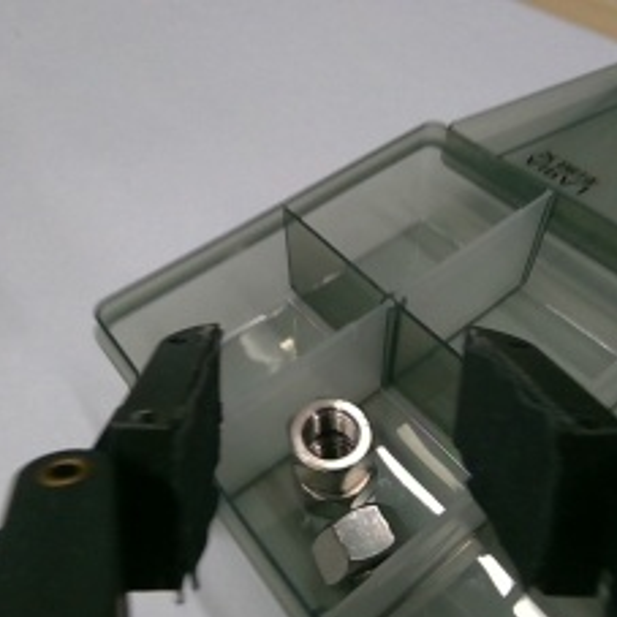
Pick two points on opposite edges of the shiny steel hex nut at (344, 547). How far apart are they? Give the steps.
True size ≈ 2.0 cm
Edges: (316, 562), (389, 526)
Size in the image = sqrt((389 - 316)^2 + (562 - 526)^2) = 81 px
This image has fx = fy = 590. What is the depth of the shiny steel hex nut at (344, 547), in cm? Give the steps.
Distance from the camera = focal length * true size / size in the image = 590 * 2.0 / 81 = 14.6 cm
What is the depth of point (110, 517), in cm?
6.2
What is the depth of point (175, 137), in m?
0.274
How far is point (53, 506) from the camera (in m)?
0.063
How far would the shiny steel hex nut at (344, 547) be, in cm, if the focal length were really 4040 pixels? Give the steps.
Distance from the camera = focal length * true size / size in the image = 4040 * 2.0 / 81 = 99.8 cm
